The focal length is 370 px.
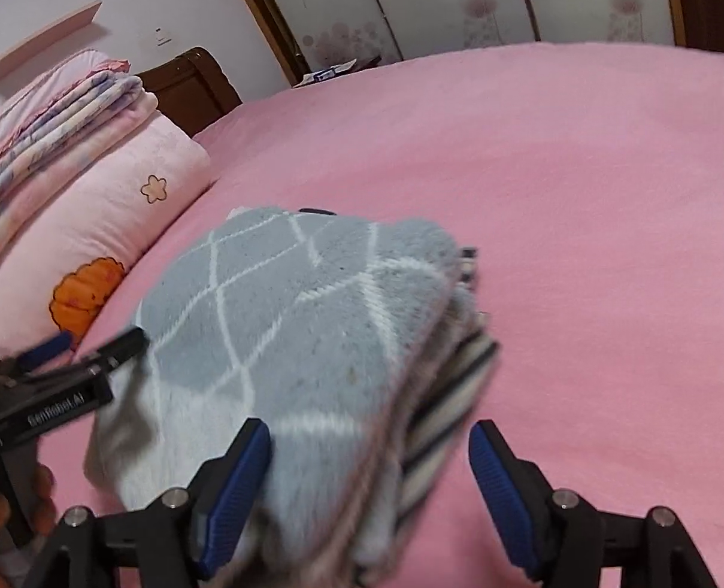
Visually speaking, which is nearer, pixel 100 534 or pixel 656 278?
pixel 100 534

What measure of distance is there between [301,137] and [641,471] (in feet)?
2.69

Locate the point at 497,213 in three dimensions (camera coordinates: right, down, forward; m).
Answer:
(0.127, -0.078, 0.325)

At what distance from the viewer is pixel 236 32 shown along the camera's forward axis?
1.47 meters

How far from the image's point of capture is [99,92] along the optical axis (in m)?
0.49

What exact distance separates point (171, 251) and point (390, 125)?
44.8cm

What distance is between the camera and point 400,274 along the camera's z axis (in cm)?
17.2

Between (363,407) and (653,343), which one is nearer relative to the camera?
(363,407)

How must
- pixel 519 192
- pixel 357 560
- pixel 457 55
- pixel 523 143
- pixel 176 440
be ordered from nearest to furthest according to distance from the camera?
pixel 357 560 → pixel 176 440 → pixel 519 192 → pixel 523 143 → pixel 457 55

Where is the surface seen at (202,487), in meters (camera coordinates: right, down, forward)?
(-0.041, 0.049, 0.078)

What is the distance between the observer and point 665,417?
145 mm

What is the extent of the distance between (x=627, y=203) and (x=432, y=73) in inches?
28.46

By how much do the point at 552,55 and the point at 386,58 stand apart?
1.19 metres

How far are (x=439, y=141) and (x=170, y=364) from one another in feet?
1.48

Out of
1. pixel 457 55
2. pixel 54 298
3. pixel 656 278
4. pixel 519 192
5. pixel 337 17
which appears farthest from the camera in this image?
pixel 337 17

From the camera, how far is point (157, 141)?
626 millimetres

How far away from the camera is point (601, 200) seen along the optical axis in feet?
0.92

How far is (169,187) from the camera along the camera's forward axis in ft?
2.14

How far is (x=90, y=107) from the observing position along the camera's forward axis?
1.569 feet

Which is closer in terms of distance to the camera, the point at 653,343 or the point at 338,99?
the point at 653,343

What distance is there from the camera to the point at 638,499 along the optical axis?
124 mm

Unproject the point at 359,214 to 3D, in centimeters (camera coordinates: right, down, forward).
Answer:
(-0.4, -9.2, 41.8)

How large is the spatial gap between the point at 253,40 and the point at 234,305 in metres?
2.02
